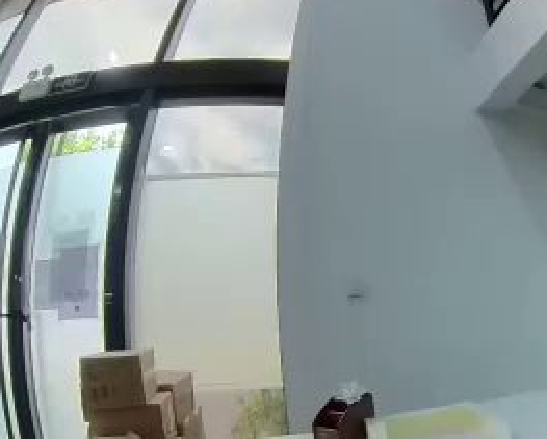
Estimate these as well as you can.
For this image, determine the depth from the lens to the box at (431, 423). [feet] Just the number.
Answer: 2.0
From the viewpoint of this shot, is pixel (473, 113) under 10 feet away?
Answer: yes
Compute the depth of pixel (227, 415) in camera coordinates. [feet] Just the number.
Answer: 5.3
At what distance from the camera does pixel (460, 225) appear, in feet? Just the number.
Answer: 4.9
